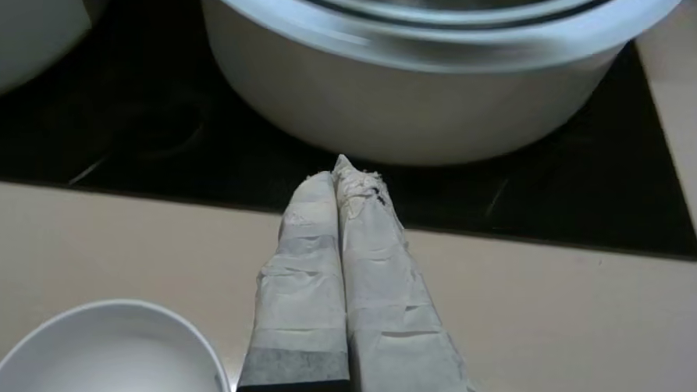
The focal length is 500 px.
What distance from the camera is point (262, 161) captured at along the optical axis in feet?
1.139

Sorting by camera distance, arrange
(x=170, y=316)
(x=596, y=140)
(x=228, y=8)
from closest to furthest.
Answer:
1. (x=170, y=316)
2. (x=228, y=8)
3. (x=596, y=140)

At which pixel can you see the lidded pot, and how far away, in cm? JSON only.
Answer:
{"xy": [417, 46], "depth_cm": 25.5}

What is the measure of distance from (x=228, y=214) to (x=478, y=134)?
16.5cm

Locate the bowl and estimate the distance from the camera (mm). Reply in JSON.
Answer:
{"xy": [97, 390], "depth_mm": 252}

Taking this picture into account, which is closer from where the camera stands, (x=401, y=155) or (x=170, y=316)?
(x=170, y=316)

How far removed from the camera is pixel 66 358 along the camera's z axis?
232 mm

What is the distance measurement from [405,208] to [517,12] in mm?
131

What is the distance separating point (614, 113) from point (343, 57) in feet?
0.787

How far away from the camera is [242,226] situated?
0.319 m

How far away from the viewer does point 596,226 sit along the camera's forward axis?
33.8 cm

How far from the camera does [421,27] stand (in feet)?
0.843

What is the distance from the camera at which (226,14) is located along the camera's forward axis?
0.967ft

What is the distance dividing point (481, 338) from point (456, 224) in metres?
0.074

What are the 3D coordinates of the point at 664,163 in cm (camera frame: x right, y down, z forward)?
(21.7, -2.2, 37.1)

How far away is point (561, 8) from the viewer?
27.6 cm

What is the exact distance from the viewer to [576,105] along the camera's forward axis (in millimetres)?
357

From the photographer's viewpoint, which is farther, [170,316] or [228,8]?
[228,8]

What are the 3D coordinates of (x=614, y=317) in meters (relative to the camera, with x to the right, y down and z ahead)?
(0.154, 0.071, 0.307)
